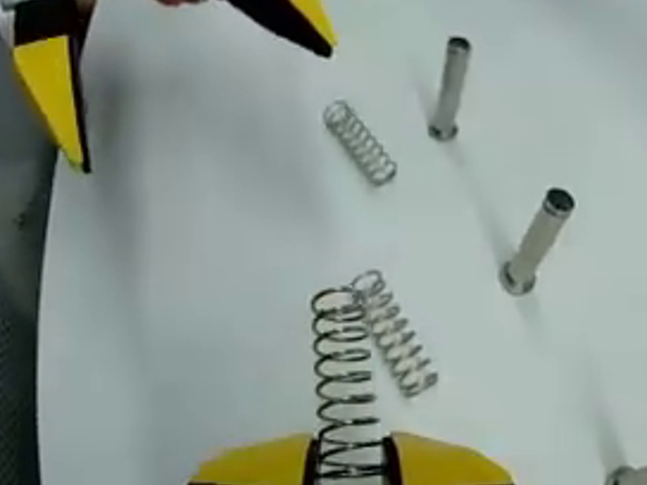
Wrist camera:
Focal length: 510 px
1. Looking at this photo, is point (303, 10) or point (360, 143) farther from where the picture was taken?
point (360, 143)
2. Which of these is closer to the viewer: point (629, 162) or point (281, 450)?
point (281, 450)
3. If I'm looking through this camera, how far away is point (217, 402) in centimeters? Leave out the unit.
18.6
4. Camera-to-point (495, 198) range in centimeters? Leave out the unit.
23.6
